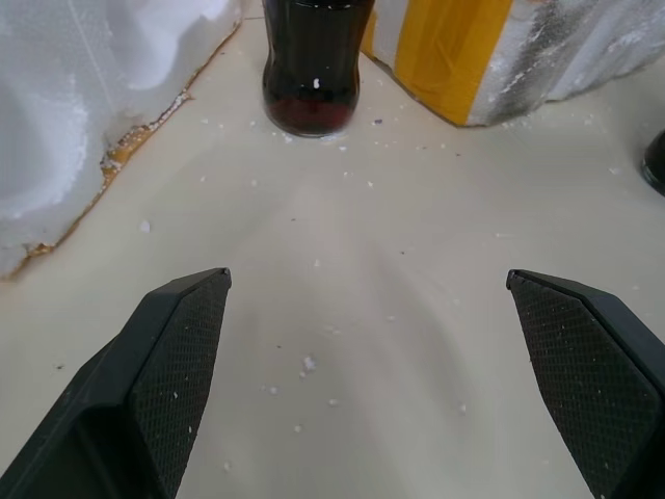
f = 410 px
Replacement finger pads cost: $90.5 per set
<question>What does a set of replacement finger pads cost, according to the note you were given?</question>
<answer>$90.5 per set.</answer>
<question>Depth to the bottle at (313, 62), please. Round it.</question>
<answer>About 21 cm.</answer>
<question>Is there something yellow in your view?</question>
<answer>Yes, there is.</answer>
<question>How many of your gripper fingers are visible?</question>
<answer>Two.</answer>
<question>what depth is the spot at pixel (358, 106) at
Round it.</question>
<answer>26 cm.</answer>
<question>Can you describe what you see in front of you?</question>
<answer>A pale surface scattered with small white crumbs, with a dark glass-like bottle, white foam-like pieces and yellow tape near the far side, and two black gripper fingers in the foreground.</answer>
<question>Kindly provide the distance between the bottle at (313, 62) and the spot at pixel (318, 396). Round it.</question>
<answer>Around 16 cm.</answer>
